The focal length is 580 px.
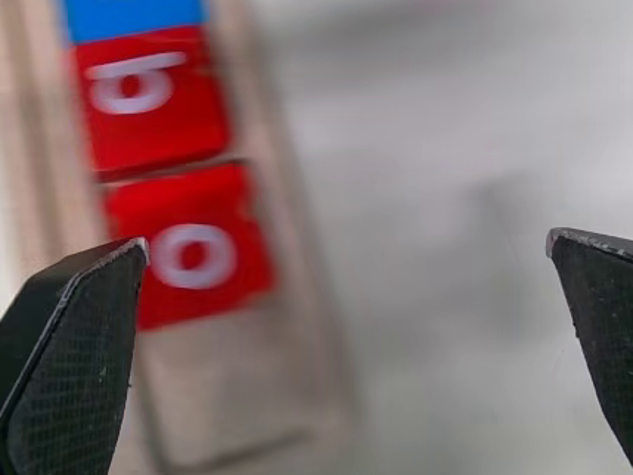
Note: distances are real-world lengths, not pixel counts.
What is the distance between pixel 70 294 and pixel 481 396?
0.088 metres

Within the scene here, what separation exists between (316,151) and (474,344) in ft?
0.176

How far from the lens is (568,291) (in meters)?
0.102

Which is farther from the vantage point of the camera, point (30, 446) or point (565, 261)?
point (565, 261)

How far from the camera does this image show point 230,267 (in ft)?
0.386

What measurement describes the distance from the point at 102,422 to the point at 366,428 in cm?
6.0

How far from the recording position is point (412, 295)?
0.126m

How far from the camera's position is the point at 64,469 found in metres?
0.067

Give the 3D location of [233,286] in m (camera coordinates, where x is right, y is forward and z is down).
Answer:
(-0.017, 0.118, 0.010)

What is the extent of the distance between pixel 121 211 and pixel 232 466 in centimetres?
5.5

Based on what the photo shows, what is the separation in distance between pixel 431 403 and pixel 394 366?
0.011 metres

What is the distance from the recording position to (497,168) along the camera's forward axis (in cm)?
13.7

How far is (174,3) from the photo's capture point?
122mm

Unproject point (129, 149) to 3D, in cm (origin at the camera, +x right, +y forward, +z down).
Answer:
(-3.8, 11.6, -1.8)

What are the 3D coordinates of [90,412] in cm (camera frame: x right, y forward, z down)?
(-2.9, 7.5, 2.3)

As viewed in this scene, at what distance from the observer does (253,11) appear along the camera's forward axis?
129 millimetres

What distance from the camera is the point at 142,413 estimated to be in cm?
11.2

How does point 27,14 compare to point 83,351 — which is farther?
point 27,14

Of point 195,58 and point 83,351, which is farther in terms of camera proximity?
point 195,58

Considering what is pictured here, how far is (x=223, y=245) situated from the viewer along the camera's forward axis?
0.386 ft
